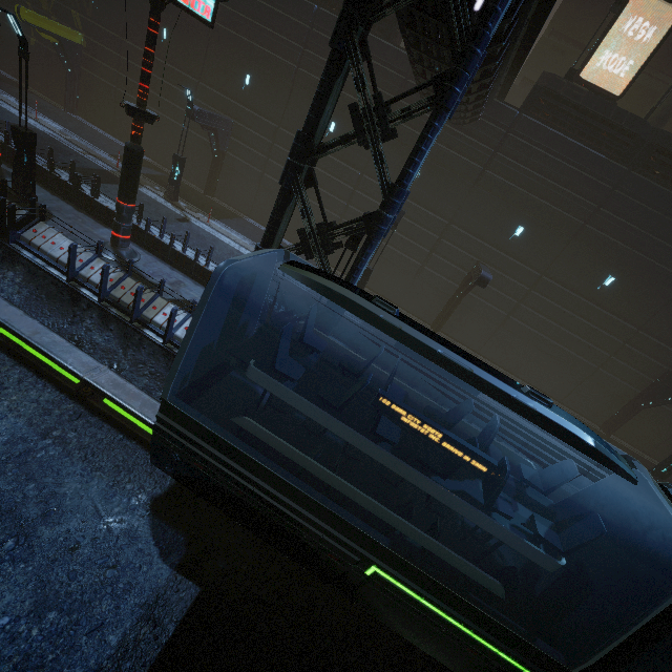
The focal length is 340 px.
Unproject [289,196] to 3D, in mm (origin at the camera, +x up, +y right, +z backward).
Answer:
(3623, -1217, -8750)

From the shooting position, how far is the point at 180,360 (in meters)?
5.56

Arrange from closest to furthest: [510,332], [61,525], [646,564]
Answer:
1. [646,564]
2. [61,525]
3. [510,332]

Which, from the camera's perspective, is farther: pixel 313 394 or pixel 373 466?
pixel 373 466

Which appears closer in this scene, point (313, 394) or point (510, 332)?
point (313, 394)

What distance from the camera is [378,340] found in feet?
54.9

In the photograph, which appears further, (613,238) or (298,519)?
(613,238)

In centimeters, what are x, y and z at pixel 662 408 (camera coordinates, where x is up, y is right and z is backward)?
(-427, 1906, -1964)

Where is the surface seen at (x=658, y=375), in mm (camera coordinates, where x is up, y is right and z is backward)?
(-2236, 18333, -19078)

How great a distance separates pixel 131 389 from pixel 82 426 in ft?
4.28

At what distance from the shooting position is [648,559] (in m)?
5.05

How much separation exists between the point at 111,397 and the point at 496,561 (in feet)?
31.5

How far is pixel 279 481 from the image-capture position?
228 inches

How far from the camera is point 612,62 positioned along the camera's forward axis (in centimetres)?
2370

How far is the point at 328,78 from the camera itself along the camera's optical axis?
7.41m

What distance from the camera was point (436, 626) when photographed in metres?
5.89

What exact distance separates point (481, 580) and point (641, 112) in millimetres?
32251

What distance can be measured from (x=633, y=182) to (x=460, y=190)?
26.2 ft

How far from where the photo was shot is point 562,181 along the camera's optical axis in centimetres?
1728

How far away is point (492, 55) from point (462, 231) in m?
10.5

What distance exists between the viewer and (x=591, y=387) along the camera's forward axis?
2061 cm

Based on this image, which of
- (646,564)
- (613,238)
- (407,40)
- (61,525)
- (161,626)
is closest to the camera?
(646,564)

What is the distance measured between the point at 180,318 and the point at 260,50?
60.2 feet
